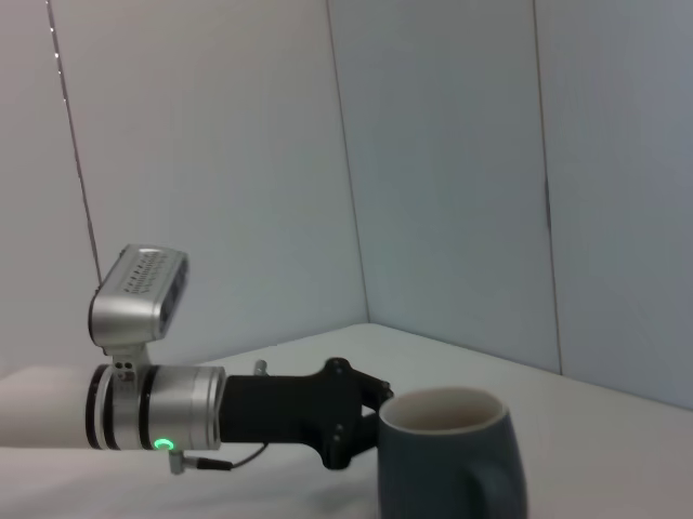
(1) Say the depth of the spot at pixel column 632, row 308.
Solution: Maybe 60.1 cm.
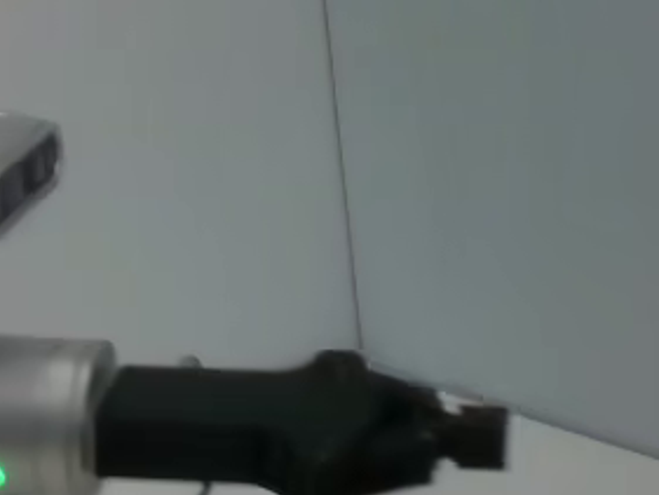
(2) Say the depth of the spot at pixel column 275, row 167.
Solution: Maybe 100.1 cm.
